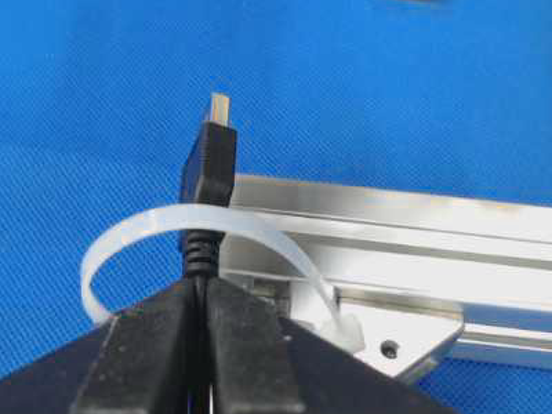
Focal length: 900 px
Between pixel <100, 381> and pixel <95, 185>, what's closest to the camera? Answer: Pixel <100, 381>
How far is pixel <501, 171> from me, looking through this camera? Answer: 23.6 centimetres
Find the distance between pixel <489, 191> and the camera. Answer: 23.2 centimetres
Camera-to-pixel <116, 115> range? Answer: 23.9 centimetres
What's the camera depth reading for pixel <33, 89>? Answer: 24.3 centimetres
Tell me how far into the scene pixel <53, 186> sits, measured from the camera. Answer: 22.3 centimetres
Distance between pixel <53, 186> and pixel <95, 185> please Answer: 1.1 centimetres
